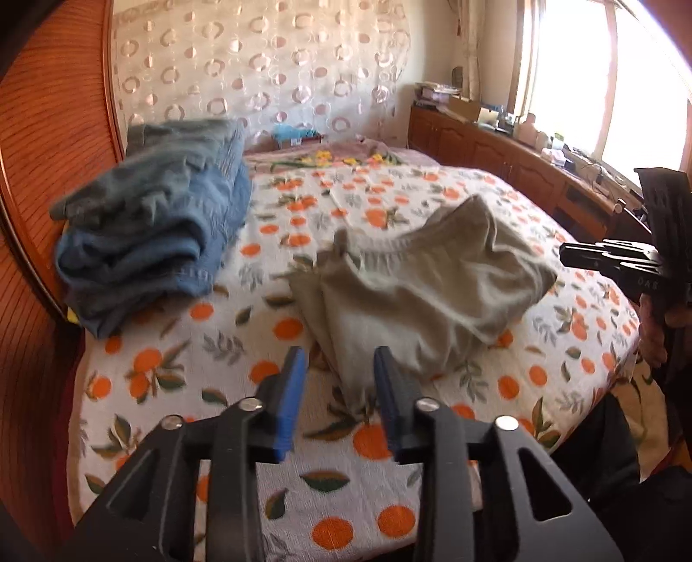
the wooden cabinet at <498, 151>-the orange-print bed sheet at <182, 372> closer to camera = the orange-print bed sheet
estimated depth of point <257, 355> = 175mm
the wooden cabinet at <498, 151>–point <399, 161> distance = 688mm
point <459, 83> camera depth = 1563mm
range to point <113, 298> = 149mm
farther-by point <399, 161> vs point <283, 467> = 1133mm
foreground pick, point <363, 361> vs point <441, 302> = point <363, 361>
point <283, 467> → the orange-print bed sheet at <182, 372> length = 96mm
